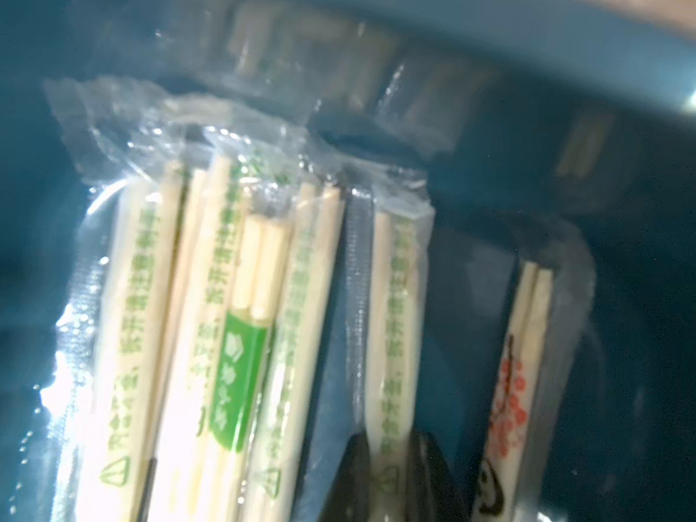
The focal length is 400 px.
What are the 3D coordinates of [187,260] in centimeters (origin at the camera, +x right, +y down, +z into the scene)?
(-3.5, -0.1, 9.3)

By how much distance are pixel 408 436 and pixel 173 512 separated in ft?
0.187

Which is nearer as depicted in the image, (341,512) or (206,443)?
(341,512)

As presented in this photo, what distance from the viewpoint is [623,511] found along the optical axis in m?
0.090

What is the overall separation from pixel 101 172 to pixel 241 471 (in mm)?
70

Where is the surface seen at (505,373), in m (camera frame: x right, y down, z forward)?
(0.037, 0.024, 0.091)

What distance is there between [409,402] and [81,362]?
7.7 centimetres

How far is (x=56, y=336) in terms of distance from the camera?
0.102 metres

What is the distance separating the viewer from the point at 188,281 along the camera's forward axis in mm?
93

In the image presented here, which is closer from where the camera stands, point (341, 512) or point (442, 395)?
point (341, 512)

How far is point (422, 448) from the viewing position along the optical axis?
0.291 feet

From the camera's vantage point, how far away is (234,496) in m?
0.099

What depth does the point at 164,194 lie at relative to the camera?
0.090 meters

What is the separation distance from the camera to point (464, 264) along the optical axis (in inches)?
3.56

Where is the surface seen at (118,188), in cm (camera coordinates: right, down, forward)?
(-4.9, -1.5, 9.2)

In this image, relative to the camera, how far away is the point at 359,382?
0.096m

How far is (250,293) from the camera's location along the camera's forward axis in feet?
0.299

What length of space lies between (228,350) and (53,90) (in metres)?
0.058

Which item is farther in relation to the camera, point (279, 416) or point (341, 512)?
point (279, 416)
